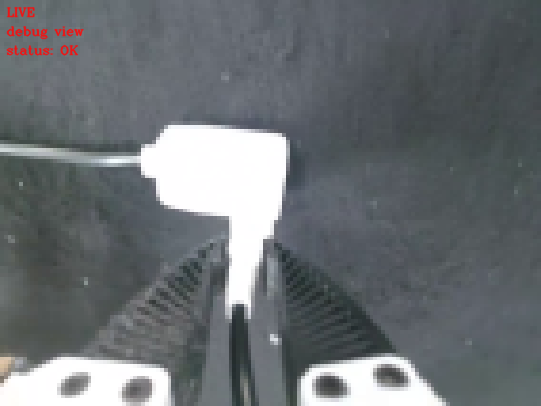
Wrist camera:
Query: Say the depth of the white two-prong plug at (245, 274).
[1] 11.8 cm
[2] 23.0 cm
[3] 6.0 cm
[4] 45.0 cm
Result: 1
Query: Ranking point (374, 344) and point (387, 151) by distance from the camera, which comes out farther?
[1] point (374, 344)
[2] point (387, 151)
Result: 2
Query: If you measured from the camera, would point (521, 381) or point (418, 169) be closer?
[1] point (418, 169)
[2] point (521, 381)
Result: 1
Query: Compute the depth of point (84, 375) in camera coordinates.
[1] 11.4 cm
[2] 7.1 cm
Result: 2
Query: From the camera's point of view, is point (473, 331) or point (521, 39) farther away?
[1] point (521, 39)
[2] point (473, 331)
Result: 2
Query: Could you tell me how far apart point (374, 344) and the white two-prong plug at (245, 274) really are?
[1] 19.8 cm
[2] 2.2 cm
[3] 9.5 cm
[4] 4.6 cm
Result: 4
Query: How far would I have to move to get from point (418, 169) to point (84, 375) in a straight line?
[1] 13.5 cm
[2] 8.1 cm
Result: 1
